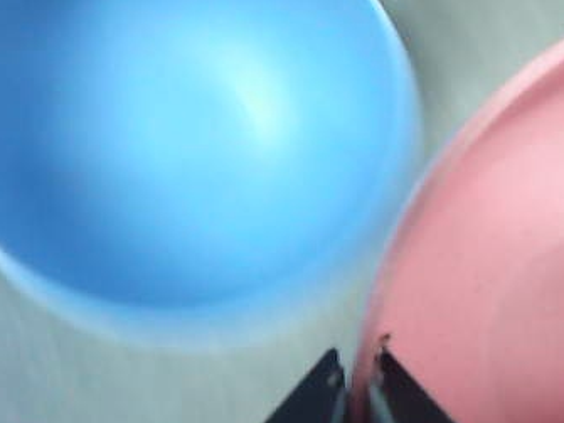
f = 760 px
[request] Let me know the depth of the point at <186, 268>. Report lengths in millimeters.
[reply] That's 276 mm.
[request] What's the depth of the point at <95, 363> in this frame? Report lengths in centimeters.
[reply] Somewhere near 30.0 cm.
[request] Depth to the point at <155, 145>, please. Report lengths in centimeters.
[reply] The point at <155, 145> sits about 30.2 cm away.
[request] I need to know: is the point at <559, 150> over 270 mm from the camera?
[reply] No
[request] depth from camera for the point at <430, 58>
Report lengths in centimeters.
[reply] Depth: 34.0 cm.
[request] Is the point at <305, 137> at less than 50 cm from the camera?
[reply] Yes
